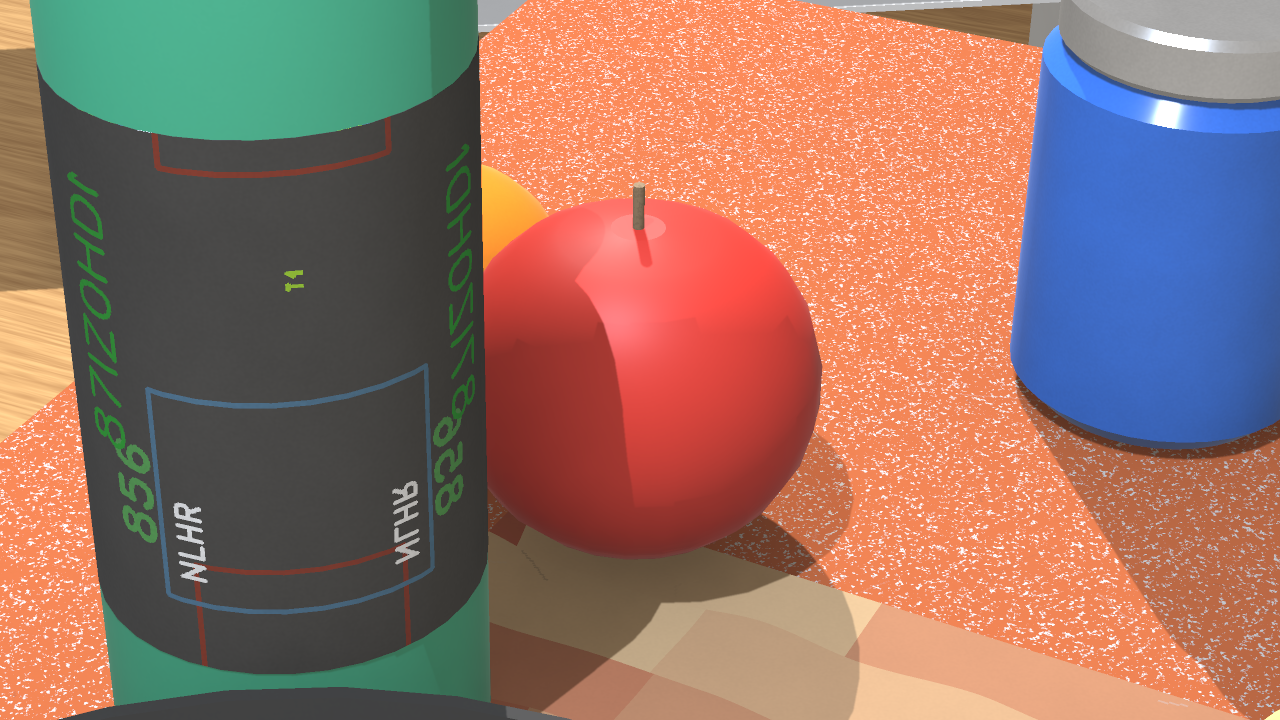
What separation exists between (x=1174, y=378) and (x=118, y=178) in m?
0.28

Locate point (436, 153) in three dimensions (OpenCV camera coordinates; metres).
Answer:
(-0.034, -0.035, 0.429)

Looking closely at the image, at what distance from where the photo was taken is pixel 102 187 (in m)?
0.42

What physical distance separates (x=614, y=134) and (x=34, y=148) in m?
1.49

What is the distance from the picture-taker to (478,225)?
0.46 meters

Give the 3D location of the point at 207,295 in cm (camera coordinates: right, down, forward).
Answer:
(-7.2, -1.1, 42.4)

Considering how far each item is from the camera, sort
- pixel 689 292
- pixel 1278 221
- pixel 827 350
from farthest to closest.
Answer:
1. pixel 827 350
2. pixel 1278 221
3. pixel 689 292

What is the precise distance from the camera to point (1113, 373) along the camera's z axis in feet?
1.96

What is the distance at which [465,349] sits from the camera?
0.46 metres

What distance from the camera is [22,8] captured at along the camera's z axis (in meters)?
2.39

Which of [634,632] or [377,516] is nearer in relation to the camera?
[377,516]

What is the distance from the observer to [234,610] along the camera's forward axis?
459 millimetres

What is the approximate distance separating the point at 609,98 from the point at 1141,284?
0.23 meters

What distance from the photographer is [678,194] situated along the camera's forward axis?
2.346 feet

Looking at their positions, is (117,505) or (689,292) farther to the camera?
(689,292)

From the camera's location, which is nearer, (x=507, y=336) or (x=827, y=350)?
(x=507, y=336)

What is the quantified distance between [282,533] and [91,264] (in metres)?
0.06

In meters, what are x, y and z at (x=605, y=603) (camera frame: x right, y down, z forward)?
(-0.008, 0.053, 0.552)

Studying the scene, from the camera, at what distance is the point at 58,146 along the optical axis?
42.8cm

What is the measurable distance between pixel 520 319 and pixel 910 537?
0.11 meters

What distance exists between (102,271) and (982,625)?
0.710ft

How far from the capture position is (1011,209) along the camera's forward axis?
71.1cm

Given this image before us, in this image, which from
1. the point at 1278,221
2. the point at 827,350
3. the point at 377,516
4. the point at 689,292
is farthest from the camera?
the point at 827,350
